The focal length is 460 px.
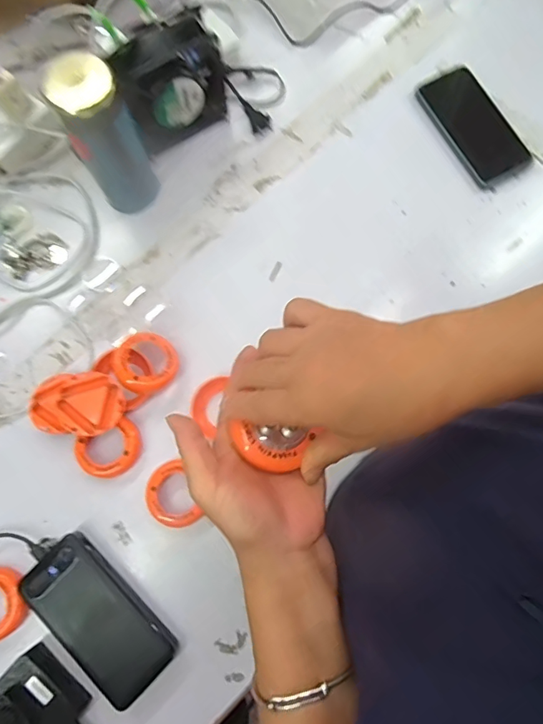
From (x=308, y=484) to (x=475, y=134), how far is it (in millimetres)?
491

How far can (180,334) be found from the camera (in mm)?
528

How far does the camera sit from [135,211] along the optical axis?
1.805 ft

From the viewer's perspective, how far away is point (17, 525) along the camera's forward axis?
0.480 m

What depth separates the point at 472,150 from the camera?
1.830 feet

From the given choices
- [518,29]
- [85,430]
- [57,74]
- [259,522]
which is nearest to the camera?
[259,522]

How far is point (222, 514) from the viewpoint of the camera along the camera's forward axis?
0.281 meters

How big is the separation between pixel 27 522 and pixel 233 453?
0.991ft

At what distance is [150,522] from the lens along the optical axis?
1.603 feet

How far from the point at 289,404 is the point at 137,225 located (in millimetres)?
387

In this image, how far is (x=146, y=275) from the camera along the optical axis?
54.0cm

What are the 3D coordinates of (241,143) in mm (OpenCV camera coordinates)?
(-37, -270, 572)

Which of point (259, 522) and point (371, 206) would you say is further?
point (371, 206)

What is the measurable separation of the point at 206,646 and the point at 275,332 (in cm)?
34.8

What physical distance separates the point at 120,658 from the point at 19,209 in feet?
1.646

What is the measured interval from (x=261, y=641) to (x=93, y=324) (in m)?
0.379

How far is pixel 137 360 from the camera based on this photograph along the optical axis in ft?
1.653

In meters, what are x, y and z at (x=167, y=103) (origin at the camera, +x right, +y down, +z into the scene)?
(-0.114, -0.285, 0.509)

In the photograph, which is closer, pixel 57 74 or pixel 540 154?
pixel 57 74

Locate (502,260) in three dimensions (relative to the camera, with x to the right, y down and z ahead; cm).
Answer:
(26.8, -11.8, 53.7)

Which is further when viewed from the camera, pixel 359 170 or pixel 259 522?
pixel 359 170

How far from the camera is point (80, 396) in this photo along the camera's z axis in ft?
1.559

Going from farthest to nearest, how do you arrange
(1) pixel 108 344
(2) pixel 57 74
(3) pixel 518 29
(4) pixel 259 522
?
(3) pixel 518 29
(1) pixel 108 344
(2) pixel 57 74
(4) pixel 259 522
